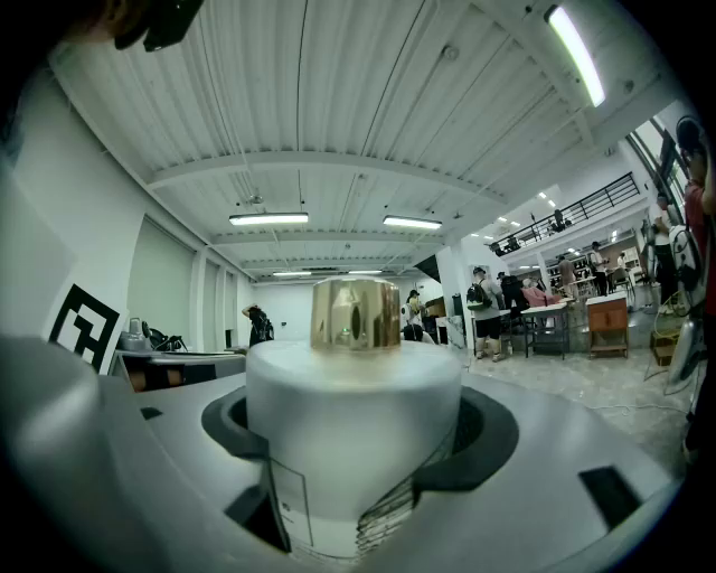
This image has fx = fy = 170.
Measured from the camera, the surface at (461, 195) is 2.40 meters away.
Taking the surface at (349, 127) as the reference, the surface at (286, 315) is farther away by 3.88 meters.
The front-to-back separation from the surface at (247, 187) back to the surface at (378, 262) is 3.29 meters.
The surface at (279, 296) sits 5.23 meters from the camera.
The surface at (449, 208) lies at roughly 2.81 meters from the camera.
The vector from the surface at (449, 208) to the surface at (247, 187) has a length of 3.35 meters.
